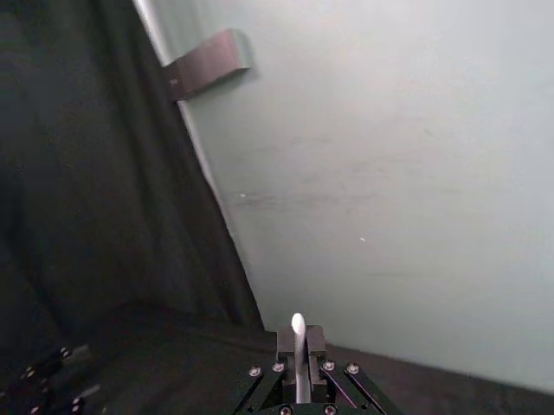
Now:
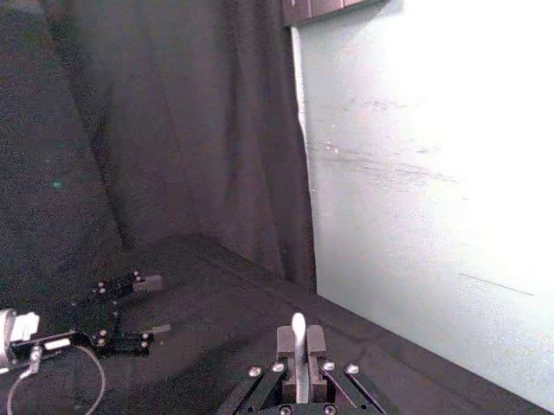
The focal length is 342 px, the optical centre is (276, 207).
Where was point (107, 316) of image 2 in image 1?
[38, 395]
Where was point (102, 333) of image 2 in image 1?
[34, 410]
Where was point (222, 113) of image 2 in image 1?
[133, 186]
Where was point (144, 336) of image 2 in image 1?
[75, 401]
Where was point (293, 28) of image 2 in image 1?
[181, 101]
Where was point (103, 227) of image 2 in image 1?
[36, 319]
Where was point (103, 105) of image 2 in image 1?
[14, 205]
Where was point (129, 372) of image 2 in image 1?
out of view
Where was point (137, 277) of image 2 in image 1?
[64, 352]
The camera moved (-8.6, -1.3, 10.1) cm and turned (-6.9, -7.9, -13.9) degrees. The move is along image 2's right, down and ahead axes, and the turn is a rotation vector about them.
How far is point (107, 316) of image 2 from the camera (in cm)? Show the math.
Same point in image 1: (38, 395)
Lens distortion: small
With the camera's turn undone = (38, 395) rotated by (6.9, 7.9, 13.9) degrees = (83, 284)
Parallax in y = 284 − 316 = -32 px
Pixels from centre = 284 − 207 = 77 px
Depth = (focal length × move down − pixels from centre × move ahead) ÷ parallax = (342 × (-1.3) − 77 × 10.1) ÷ (-32) = (-444.6 − 777.7) ÷ (-32) = -1222.3 ÷ (-32) = 38.2 cm
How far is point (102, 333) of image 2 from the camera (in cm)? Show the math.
Same point in image 1: (34, 410)
Lens distortion: small
With the camera's turn undone = (34, 410) rotated by (6.9, 7.9, 13.9) degrees = (78, 295)
Parallax in y = 295 − 333 = -38 px
Pixels from centre = 295 − 207 = 88 px
Depth = (focal length × move down − pixels from centre × move ahead) ÷ parallax = (342 × (-1.3) − 88 × 10.1) ÷ (-38) = (-444.6 − 888.8) ÷ (-38) = -1333.4 ÷ (-38) = 35.1 cm
